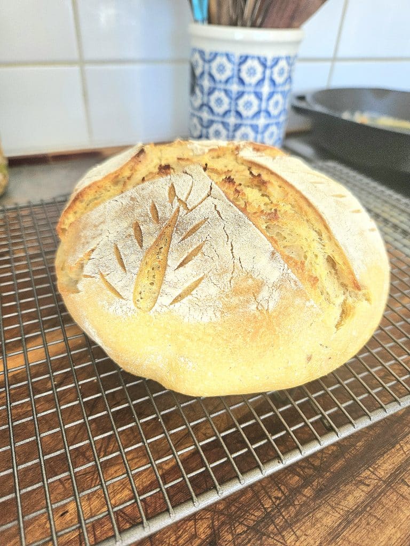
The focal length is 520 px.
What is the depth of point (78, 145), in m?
0.637
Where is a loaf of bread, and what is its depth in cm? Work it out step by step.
Pixel: (220, 266)
Edge pixels: (61, 239), (386, 294)
Apparent size = sqrt((386 - 61)^2 + (294 - 239)^2) = 330 px
Actual size: about 23.0 cm
Distance from the camera = focal length * actual size / apparent size = 520 * 23.0 / 330 = 36.2 cm
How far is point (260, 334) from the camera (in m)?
0.343
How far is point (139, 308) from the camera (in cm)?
35.3
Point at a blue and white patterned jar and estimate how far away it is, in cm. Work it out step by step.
Pixel: (241, 82)
Edge pixels: (230, 139), (251, 29)
Apparent size = sqrt((251 - 230)^2 + (139 - 29)^2) = 112 px
Actual size: about 12.0 cm
Distance from the camera = focal length * actual size / apparent size = 520 * 12.0 / 112 = 55.7 cm
